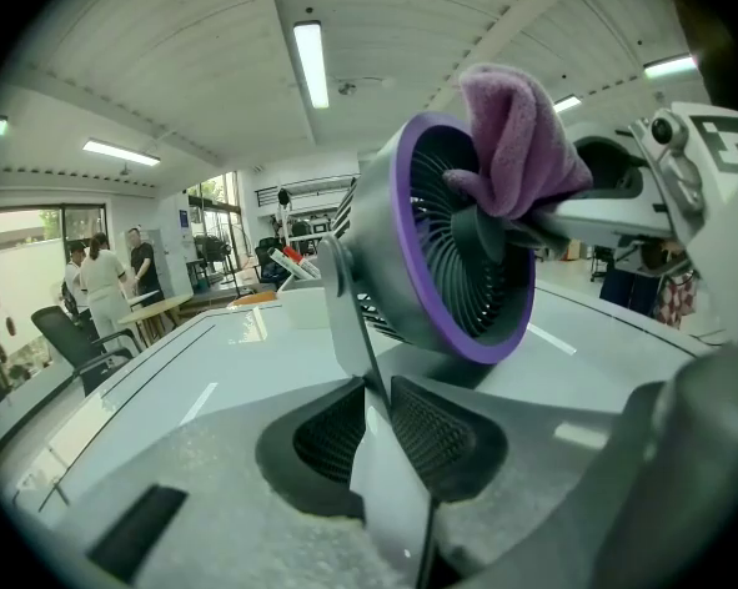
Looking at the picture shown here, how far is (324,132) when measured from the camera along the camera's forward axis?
2.705 meters

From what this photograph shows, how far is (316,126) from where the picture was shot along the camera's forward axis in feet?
8.055

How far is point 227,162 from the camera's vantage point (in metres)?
2.680

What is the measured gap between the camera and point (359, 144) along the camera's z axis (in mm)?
2945

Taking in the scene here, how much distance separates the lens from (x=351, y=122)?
98.90 inches

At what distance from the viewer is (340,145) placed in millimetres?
2951

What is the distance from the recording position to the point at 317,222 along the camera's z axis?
297.8 cm

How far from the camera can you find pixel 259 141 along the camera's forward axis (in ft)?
8.040

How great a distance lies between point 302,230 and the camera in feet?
9.746
